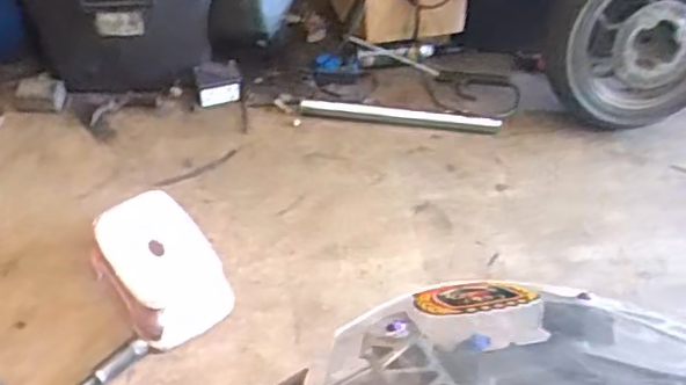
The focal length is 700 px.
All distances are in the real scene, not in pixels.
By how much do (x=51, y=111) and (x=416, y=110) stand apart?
0.950 metres

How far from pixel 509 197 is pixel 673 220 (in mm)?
415

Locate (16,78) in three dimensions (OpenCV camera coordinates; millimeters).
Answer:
(-845, -296, 1825)

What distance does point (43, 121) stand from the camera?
181.1cm

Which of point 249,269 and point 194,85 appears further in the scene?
point 194,85

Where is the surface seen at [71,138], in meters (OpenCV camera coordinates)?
(-0.676, -0.134, 1.752)

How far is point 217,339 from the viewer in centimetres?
148.6

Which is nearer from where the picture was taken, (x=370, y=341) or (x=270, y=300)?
(x=370, y=341)

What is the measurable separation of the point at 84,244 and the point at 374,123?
0.773m

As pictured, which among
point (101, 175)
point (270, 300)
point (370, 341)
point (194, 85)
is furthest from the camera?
point (194, 85)

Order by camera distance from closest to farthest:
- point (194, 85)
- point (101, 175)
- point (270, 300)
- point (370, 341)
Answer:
point (370, 341)
point (270, 300)
point (101, 175)
point (194, 85)

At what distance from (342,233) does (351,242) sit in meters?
0.038

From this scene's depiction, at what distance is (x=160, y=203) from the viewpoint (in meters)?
1.526

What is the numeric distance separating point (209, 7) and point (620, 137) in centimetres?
107.8

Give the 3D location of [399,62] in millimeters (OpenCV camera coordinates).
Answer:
(152, -354, 1910)

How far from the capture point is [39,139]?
5.768ft

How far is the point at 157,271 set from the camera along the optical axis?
1413 mm

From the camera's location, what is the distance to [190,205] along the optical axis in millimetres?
1681

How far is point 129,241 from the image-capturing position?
1.431 m

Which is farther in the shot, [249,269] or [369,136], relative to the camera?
[369,136]

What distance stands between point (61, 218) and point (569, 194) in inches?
48.01

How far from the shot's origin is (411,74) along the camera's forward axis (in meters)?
1.900

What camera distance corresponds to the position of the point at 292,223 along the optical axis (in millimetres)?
1644
